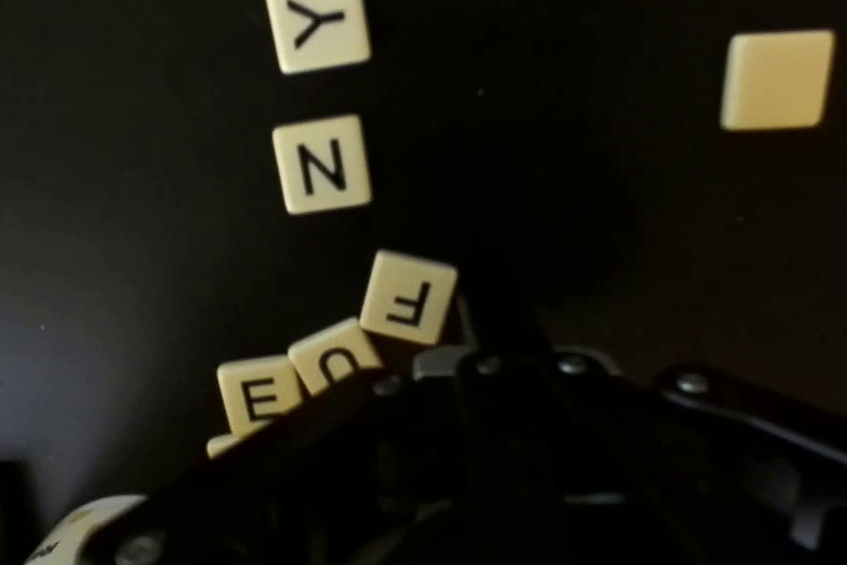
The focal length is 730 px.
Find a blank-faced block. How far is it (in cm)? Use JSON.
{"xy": [778, 82], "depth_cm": 15.0}
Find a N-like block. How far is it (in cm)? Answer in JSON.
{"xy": [321, 166], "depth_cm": 16.0}
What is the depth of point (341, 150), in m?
0.158
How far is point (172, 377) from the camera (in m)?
0.181
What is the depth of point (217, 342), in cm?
17.7
